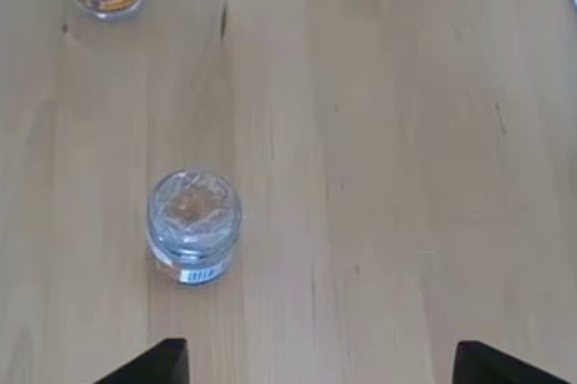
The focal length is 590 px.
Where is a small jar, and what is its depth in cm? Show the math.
Position in the image: (195, 206)
Edge pixels: (148, 228), (239, 228)
Size in pixels = 239 - 148 = 91 px
Real size ≈ 3.8 cm
Depth = focal length · real size / size in pixels = 590 · 3.8 / 91 = 24.6 cm
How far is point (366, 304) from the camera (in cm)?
30.4
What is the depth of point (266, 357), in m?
0.287
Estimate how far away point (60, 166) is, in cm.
29.9
